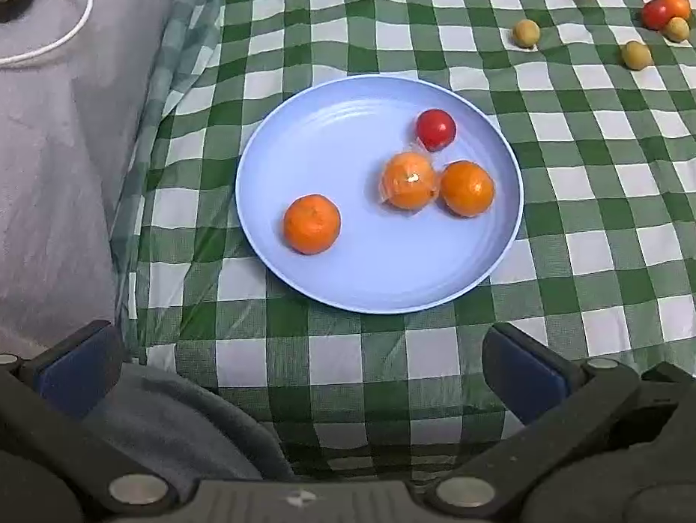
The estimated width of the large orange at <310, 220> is thirty-seven millimetres.
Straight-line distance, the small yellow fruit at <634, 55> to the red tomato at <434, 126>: two hundred twenty-eight millimetres.
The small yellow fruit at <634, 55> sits four hundred forty millimetres from the camera.
